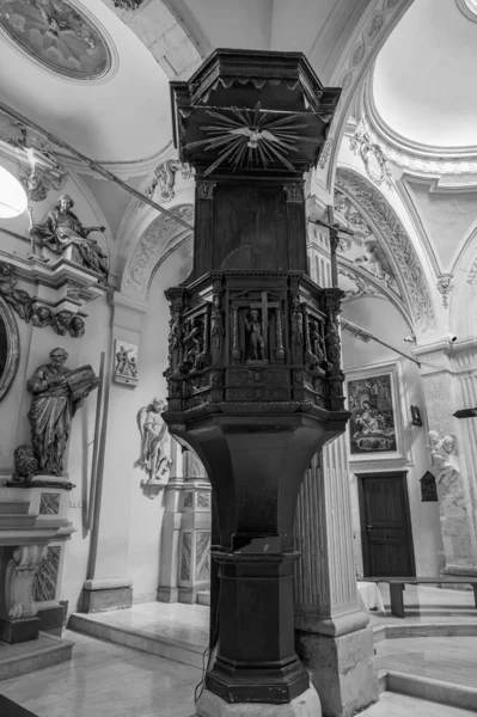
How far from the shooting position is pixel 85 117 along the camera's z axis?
6.28 meters

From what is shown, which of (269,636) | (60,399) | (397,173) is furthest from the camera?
(397,173)

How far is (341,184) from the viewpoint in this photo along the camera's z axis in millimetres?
7328

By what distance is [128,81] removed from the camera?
5.88 metres

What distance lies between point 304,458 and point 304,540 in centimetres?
75

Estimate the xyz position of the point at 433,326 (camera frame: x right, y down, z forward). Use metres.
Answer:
(3.55, -0.58, 8.73)

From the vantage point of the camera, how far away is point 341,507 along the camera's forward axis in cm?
336

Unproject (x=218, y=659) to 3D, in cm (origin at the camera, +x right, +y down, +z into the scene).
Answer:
(-11, 161, 258)

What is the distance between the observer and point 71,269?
5582 mm

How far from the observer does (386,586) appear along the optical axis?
775cm

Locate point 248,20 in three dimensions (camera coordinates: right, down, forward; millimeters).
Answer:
(82, -2898, 4117)

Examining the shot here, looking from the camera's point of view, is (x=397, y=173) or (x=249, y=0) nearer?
(x=249, y=0)

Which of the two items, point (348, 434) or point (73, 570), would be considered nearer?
point (73, 570)

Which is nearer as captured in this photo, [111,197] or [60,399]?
[60,399]

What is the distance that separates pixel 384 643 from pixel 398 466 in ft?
16.9

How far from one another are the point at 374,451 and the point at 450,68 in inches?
266

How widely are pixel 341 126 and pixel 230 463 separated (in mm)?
3472

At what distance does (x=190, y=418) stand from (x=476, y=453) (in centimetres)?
671

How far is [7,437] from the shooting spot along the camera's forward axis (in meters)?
5.03

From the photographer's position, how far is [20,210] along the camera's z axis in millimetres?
5637

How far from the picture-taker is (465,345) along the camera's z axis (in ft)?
27.4

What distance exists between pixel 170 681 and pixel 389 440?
7.07 m

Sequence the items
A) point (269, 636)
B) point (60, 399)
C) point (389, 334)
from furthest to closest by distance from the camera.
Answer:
point (389, 334) → point (60, 399) → point (269, 636)
